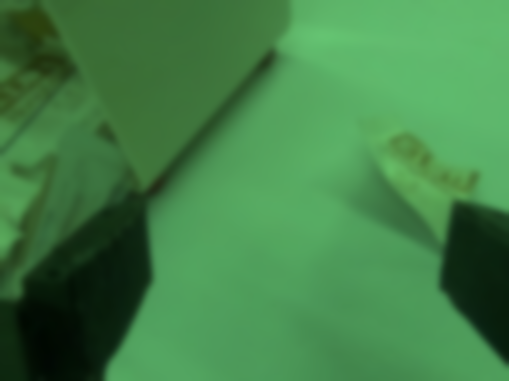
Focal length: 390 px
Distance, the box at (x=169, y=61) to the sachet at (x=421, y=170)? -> 0.121 m.
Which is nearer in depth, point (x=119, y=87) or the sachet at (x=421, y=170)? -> Point (x=119, y=87).
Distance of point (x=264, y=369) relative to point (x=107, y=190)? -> 0.095 m.
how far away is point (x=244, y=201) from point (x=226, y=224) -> 0.015 m.
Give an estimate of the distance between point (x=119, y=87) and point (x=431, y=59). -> 0.198 m.
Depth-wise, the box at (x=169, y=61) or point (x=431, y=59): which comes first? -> The box at (x=169, y=61).
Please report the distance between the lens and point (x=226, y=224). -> 0.183 m.
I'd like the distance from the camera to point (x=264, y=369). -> 0.141 m.
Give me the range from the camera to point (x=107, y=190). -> 0.162 m.
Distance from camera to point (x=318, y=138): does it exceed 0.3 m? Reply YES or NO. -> NO.
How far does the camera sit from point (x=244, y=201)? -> 0.191 m.
